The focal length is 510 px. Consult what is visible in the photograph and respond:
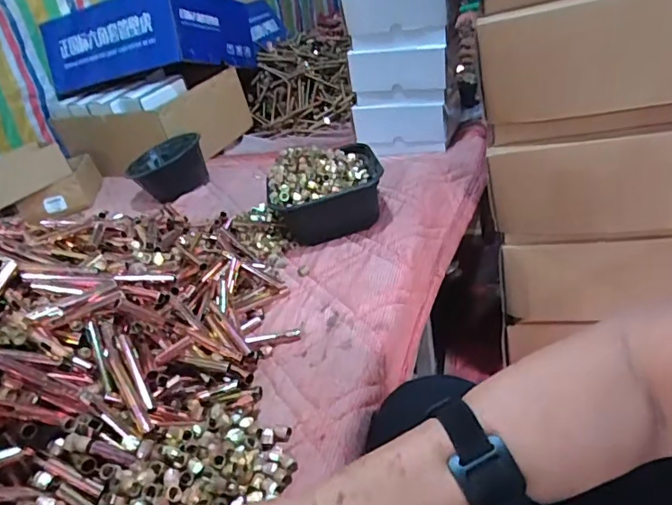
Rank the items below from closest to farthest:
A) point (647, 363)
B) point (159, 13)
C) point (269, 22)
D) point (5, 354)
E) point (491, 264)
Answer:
point (647, 363) → point (5, 354) → point (159, 13) → point (491, 264) → point (269, 22)

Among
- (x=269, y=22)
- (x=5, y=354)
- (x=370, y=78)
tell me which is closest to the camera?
(x=5, y=354)

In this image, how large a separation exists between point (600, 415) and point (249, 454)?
0.281 meters

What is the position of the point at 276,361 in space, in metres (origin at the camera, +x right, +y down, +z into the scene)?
(-0.064, 0.116, 0.540)

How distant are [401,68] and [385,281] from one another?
0.441 m

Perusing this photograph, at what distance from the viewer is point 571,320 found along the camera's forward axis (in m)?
0.872

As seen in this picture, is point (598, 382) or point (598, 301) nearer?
point (598, 382)

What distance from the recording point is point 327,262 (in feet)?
2.224

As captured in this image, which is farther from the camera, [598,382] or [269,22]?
[269,22]

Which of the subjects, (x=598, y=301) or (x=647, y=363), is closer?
(x=647, y=363)

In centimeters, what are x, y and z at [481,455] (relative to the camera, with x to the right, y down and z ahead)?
(8.5, 11.9, 29.7)

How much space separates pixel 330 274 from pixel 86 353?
0.972 ft

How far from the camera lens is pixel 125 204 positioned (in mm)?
1001

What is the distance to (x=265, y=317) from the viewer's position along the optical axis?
0.607 metres

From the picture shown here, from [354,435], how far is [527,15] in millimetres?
571

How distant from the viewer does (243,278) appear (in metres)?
0.637

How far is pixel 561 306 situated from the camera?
86.8cm

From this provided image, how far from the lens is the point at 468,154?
89.4 cm

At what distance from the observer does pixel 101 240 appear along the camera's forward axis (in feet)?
1.946

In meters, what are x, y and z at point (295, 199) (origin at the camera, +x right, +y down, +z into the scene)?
(-0.056, -0.072, 0.687)

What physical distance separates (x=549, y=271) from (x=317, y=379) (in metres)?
0.515

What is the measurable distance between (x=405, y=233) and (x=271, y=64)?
757 millimetres

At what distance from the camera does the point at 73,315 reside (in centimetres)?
48.3
